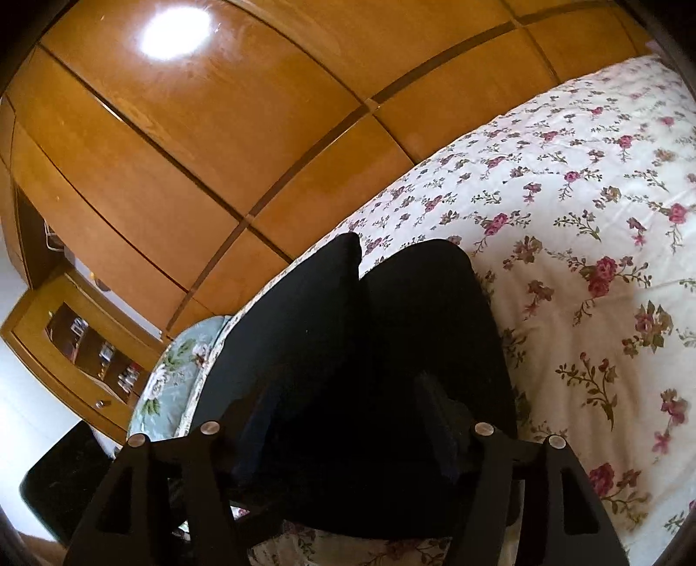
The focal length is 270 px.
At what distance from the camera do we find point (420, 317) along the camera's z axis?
6.56 inches

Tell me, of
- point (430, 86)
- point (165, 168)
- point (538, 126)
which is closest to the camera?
point (538, 126)

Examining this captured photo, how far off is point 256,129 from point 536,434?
600mm

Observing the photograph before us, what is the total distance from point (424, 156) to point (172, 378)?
32.94 inches

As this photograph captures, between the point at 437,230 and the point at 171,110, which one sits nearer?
the point at 437,230

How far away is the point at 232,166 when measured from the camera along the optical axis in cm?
49.4

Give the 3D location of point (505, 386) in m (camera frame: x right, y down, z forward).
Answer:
(0.080, 0.042, 0.113)

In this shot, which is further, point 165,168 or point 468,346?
point 165,168

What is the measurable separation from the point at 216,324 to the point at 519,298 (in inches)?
32.39

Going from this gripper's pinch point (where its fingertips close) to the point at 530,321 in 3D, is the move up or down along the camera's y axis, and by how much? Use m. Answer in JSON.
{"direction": "up", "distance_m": 0.026}

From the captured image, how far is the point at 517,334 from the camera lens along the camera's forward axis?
13.6cm

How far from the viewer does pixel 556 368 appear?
0.341ft

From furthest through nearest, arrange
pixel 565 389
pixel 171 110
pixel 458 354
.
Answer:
1. pixel 171 110
2. pixel 458 354
3. pixel 565 389

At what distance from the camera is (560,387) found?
96mm

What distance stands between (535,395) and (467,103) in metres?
0.50

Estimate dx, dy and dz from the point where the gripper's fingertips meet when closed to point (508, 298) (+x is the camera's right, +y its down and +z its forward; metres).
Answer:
(0.107, -0.039, 0.026)

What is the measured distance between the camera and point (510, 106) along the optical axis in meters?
0.33

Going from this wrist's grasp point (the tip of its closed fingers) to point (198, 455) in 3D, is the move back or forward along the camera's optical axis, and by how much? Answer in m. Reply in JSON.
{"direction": "back", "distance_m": 0.070}

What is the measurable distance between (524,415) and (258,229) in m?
0.63

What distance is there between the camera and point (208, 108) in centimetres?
39.4

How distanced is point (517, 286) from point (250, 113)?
54.0cm

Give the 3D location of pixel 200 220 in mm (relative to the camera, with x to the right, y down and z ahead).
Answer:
(-376, -210, 593)

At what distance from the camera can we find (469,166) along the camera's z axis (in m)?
0.29

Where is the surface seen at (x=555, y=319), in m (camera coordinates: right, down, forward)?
(0.120, 0.010, 0.119)

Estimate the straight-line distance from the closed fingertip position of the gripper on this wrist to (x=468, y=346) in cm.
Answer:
6.9

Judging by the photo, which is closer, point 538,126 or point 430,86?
point 538,126

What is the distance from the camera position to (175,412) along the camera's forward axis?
1.846ft
